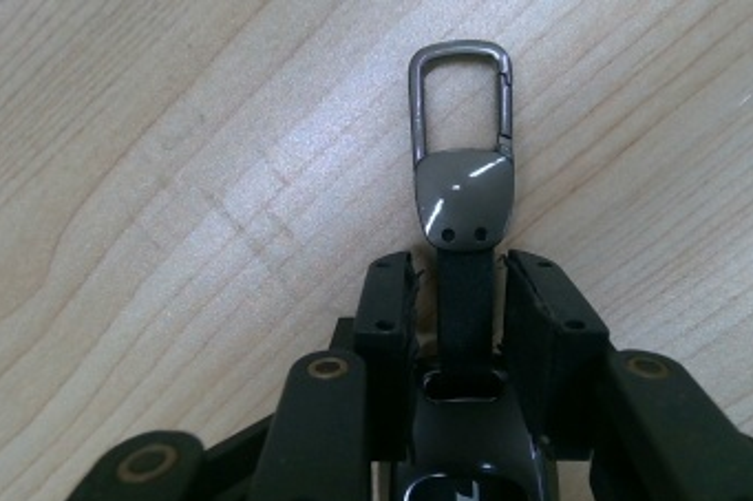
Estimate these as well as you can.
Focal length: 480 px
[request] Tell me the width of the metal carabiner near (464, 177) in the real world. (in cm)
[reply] Roughly 2.0 centimetres.
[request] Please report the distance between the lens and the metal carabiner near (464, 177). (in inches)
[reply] Roughly 3.4 inches.
